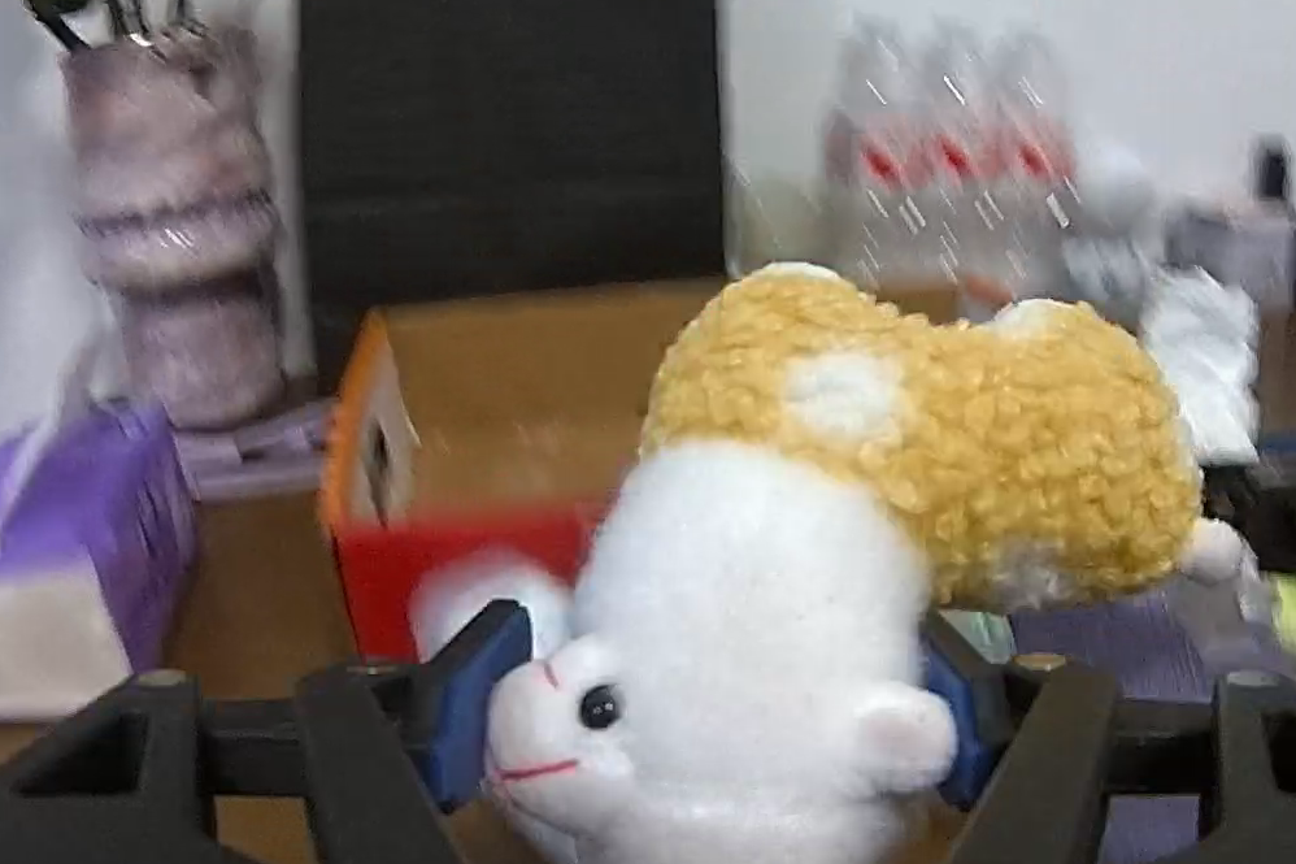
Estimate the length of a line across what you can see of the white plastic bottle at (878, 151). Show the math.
Real size ≈ 6.7 cm
Edges: (824, 154), (915, 150)
Size in the image = √((915 − 824)² + (154 − 150)²) = 91 px
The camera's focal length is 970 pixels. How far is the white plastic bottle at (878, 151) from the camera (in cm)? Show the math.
Distance = focal length × real size ÷ size in the image = 970 × 6.7 ÷ 91 = 71.4 cm
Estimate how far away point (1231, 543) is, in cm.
16.4
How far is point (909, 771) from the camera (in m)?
0.103
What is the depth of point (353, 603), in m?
0.274
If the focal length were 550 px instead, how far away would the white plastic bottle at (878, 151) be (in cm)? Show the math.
Distance = focal length × real size ÷ size in the image = 550 × 6.7 ÷ 91 = 40.5 cm
